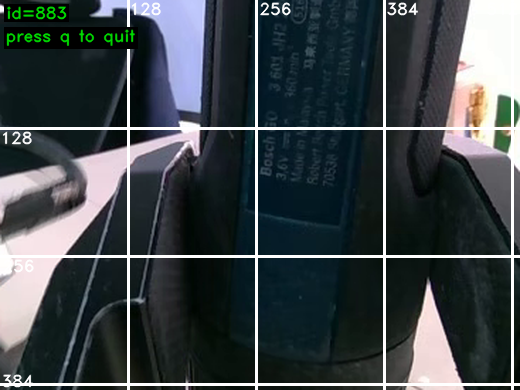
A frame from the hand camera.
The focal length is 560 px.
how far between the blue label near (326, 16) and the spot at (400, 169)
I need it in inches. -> Best guess: 1 inch.
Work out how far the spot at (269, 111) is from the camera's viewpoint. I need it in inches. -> I'd estimate 3 inches.
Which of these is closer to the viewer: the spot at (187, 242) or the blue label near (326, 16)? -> The blue label near (326, 16) is nearer the lens.
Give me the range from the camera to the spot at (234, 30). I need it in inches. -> It's 3 inches away.
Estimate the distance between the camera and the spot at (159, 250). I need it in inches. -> About 3 inches from the camera.
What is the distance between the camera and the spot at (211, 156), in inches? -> 3 inches from the camera.
